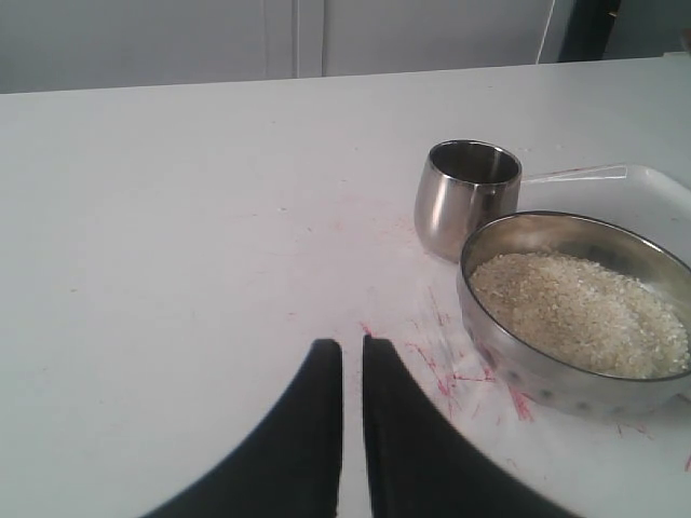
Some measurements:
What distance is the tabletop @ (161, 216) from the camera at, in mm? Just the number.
505

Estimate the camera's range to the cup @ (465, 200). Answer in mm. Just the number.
427

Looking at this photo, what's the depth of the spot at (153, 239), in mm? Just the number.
476

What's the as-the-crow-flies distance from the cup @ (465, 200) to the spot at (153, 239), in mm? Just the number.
274

